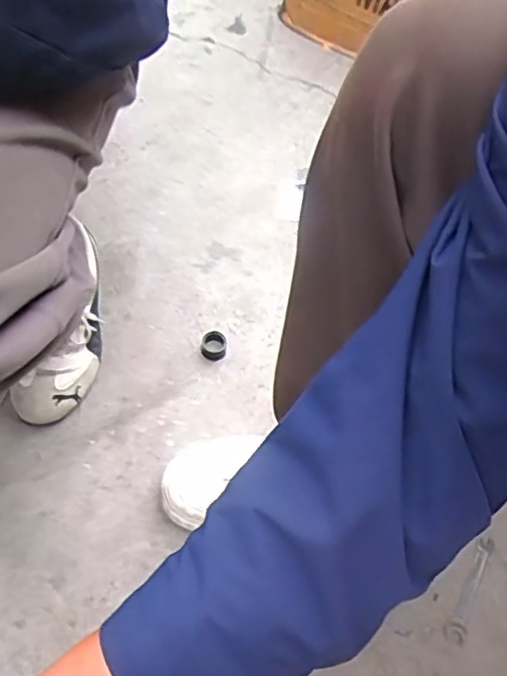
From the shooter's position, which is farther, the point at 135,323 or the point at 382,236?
the point at 135,323

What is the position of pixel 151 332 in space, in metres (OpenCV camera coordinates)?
(-0.131, -0.007, 0.777)

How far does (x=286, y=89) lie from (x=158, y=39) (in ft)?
1.788

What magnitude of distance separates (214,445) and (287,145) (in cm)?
51.8

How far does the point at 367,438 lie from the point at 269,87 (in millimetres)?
861

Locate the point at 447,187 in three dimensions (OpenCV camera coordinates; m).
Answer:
(0.093, -0.073, 0.302)

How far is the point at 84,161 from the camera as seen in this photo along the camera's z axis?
538 mm

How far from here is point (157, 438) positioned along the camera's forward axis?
2.339 ft

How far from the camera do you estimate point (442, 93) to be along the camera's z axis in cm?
27.9

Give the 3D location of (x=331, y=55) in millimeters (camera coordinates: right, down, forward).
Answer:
(134, -487, 1065)

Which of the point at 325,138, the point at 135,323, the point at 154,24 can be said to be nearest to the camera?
the point at 325,138

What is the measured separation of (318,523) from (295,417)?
0.214 feet

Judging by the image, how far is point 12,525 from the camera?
648 millimetres

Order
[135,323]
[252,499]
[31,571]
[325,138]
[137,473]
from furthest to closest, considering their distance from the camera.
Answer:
[135,323], [137,473], [31,571], [325,138], [252,499]

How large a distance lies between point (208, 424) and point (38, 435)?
20.1cm

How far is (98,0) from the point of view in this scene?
43.8 centimetres

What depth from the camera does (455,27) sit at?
0.914ft

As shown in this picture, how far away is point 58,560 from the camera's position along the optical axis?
25.04 inches

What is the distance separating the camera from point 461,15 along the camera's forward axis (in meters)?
0.281

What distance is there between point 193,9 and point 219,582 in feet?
3.293

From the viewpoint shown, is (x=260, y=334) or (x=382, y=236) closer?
(x=382, y=236)

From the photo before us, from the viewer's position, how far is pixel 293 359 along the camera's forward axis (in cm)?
47.6
